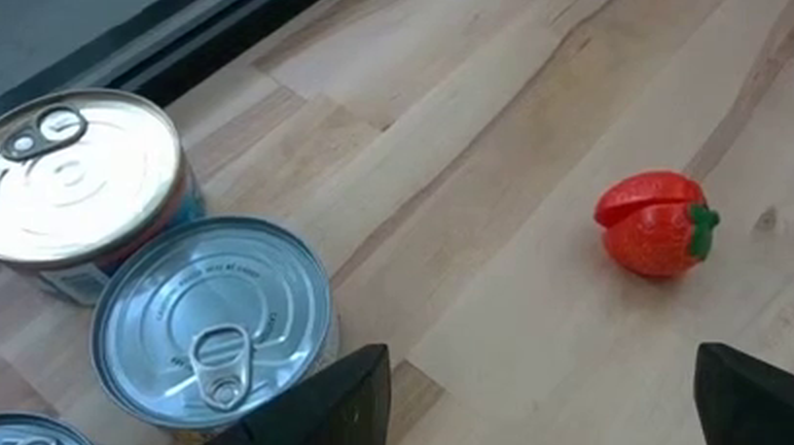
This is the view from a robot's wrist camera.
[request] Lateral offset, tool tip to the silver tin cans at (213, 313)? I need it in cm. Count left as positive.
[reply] 11.3
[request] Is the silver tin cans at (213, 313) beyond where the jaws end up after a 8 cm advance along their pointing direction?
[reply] yes
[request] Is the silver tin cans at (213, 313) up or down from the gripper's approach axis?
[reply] down
